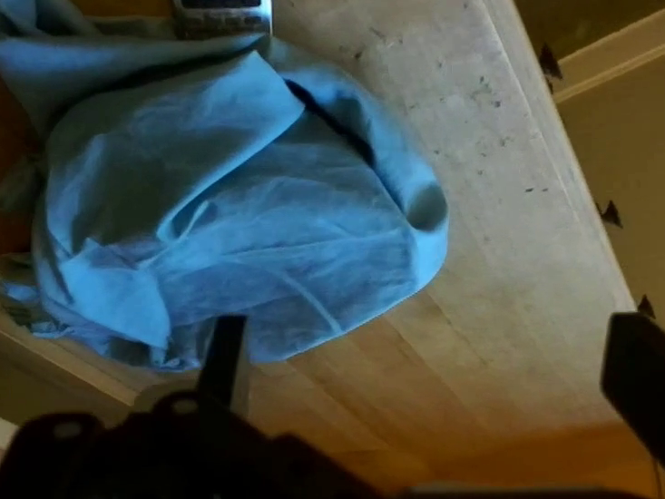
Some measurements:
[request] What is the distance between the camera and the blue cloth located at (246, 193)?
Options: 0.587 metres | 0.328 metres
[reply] 0.328 metres
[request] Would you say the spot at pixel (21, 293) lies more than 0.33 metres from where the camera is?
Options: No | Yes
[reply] Yes
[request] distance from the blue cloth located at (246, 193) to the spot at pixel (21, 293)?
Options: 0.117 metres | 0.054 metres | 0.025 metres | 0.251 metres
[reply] 0.251 metres
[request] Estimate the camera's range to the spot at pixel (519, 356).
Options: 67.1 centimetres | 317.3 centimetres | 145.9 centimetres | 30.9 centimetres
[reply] 67.1 centimetres
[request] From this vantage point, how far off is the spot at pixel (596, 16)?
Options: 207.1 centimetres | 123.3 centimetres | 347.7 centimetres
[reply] 123.3 centimetres
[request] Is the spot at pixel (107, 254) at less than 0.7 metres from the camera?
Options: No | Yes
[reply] Yes
